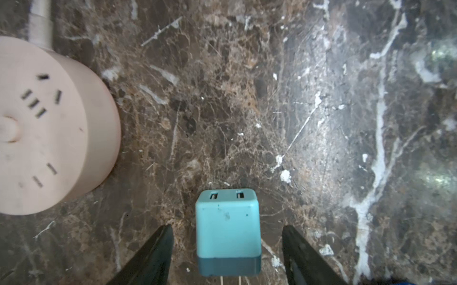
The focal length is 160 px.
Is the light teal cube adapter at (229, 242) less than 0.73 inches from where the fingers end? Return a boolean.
true
